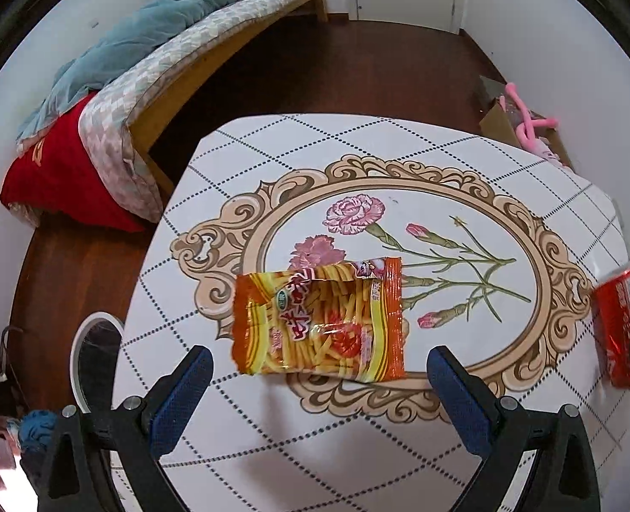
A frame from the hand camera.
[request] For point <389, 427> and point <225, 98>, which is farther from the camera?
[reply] Point <225, 98>.
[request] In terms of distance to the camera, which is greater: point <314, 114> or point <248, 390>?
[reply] Point <314, 114>.
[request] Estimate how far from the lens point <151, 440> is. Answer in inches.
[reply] 2.0 in.
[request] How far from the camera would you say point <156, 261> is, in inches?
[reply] 8.3 in.
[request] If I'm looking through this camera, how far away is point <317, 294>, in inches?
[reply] 6.5 in.
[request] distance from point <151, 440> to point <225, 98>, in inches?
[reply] 54.0 in.
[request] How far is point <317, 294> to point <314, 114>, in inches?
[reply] 8.2 in.
